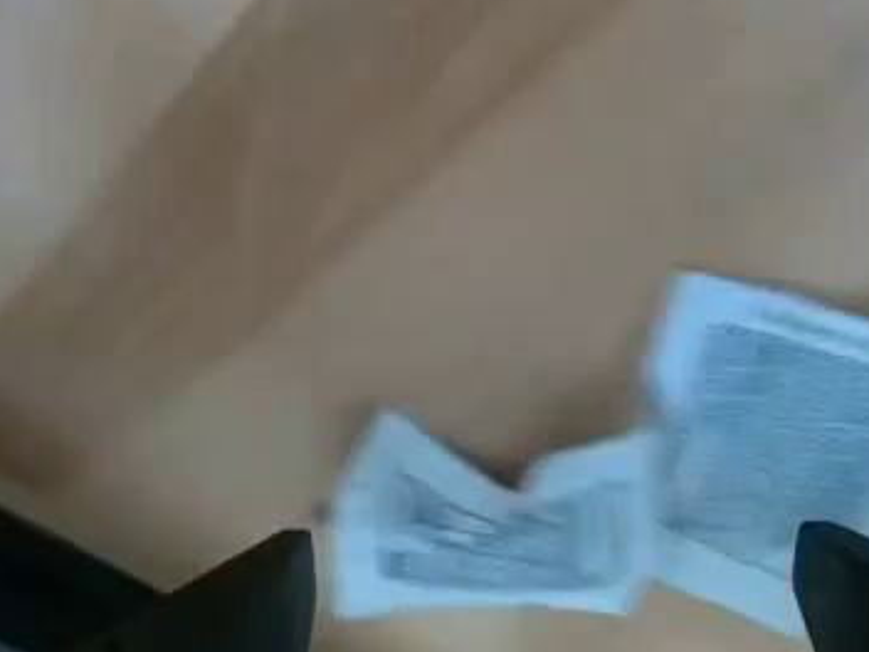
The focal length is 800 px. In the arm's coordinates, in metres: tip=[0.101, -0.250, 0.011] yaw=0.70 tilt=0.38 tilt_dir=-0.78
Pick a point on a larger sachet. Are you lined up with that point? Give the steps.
Larger sachet: pixel (820, 418)
Going straight down, the gripper lands at: (542, 496)
Offset right in the image ≈ 0.039 m
Offset up in the image ≈ 0.013 m
Image right, in the arm's axes = (cos(yaw), sin(yaw)) = (cos(0.70), sin(0.70)) = (0.765, 0.644)
Image up, in the arm's axes = (-sin(yaw), cos(yaw)) = (-0.644, 0.765)
Move = offset right * image right + offset up * image up = 0.039 * (0.765, 0.644) + 0.013 * (-0.644, 0.765) = (0.021, 0.035) m
Goal = tip + move = (0.101, -0.250) + (0.021, 0.035) = (0.122, -0.215) m
Length of the move = sqrt(0.021^2 + 0.035^2) = 0.041 m
Lined up (within 0.02 m)? 0.041 >= 0.02, so no
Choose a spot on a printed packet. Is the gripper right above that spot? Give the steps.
Printed packet: pixel (482, 537)
Going straight down, the gripper lands at: (542, 496)
Offset right in the image ≈ -0.009 m
Offset up in the image ≈ -0.007 m
Image right, in the arm's axes = (cos(yaw), sin(yaw)) = (cos(0.70), sin(0.70)) = (0.765, 0.644)
Image up, in the arm's axes = (-sin(yaw), cos(yaw)) = (-0.644, 0.765)
Move = offset right * image right + offset up * image up = -0.009 * (0.765, 0.644) + (-0.007) * (-0.644, 0.765) = (-0.002, -0.011) m
Goal = tip + move = (0.101, -0.250) + (-0.002, -0.011) = (0.099, -0.261) m
Length of the move = sqrt((-0.002)^2 + (-0.011)^2) = 0.011 m
Lined up (within 0.02 m)? 0.011 < 0.02, so yes
